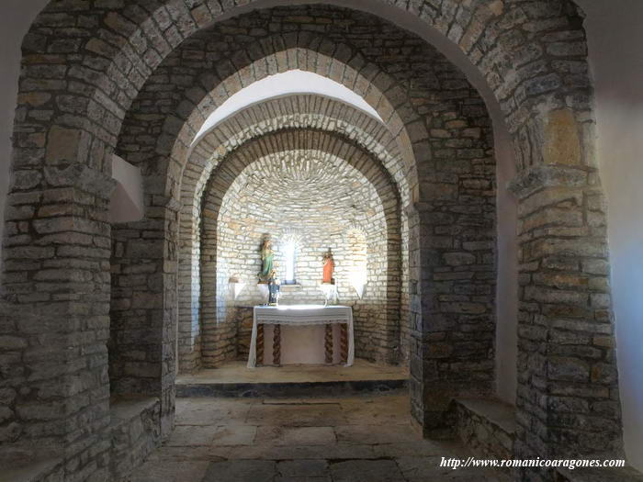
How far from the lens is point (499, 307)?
5074 mm

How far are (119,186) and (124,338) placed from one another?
5.28 feet

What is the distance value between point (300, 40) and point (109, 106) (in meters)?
2.56

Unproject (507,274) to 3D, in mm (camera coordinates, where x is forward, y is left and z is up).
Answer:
(4934, -1971, -360)

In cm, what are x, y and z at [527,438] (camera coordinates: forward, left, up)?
(337, -149, -143)

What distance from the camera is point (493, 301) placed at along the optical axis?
16.8ft

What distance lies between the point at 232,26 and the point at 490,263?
3987mm

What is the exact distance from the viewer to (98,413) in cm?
360

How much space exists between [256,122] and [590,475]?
6.78 metres

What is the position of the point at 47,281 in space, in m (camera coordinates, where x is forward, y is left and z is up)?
(3.29, 1.94, -0.29)

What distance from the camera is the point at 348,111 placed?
315 inches

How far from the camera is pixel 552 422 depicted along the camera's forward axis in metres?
3.11

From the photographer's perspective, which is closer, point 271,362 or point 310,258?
point 271,362

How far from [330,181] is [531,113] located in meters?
6.72

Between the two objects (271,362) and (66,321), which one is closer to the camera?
(66,321)

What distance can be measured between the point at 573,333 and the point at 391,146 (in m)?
5.13

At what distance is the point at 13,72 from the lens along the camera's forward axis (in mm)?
3395

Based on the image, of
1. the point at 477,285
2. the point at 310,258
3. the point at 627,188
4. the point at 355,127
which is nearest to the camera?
the point at 627,188

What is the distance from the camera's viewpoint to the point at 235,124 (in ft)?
25.8

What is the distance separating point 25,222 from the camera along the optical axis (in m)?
3.31

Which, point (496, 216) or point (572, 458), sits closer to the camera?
point (572, 458)

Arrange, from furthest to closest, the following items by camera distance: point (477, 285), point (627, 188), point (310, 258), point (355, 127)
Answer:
1. point (310, 258)
2. point (355, 127)
3. point (477, 285)
4. point (627, 188)

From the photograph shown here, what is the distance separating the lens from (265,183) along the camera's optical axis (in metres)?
9.86
